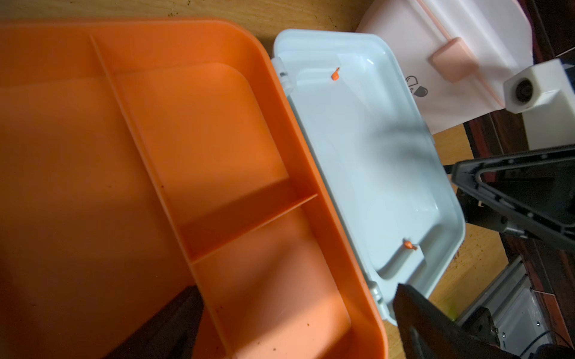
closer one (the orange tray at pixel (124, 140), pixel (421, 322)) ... pixel (421, 322)
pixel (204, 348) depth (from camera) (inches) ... 4.7
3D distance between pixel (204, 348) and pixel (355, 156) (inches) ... 6.4
